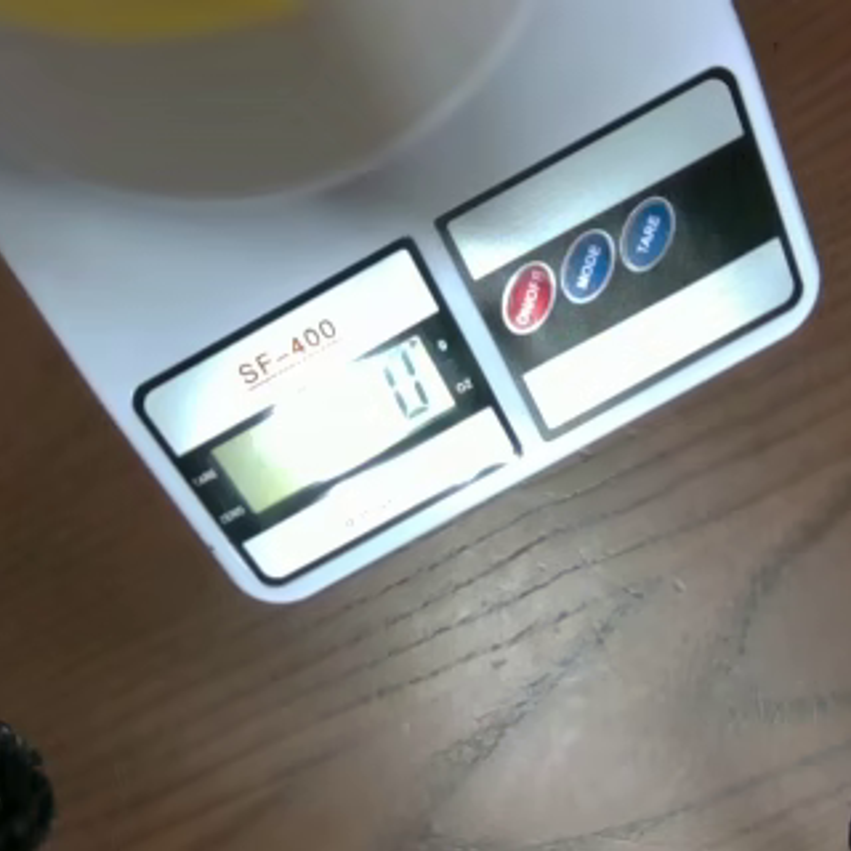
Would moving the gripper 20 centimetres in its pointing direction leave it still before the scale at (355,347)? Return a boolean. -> false
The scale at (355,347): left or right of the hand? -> Should be left.
